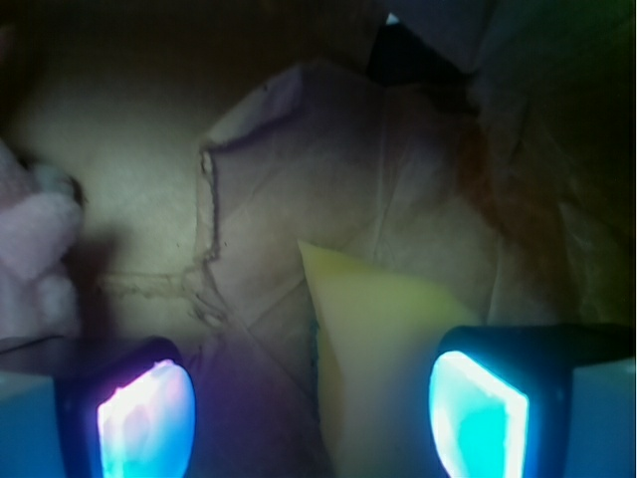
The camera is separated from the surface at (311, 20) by 95mm.
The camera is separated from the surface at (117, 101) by 88mm.
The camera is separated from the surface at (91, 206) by 86mm.
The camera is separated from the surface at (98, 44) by 87mm.
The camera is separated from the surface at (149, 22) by 90mm.
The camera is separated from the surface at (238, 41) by 94mm.
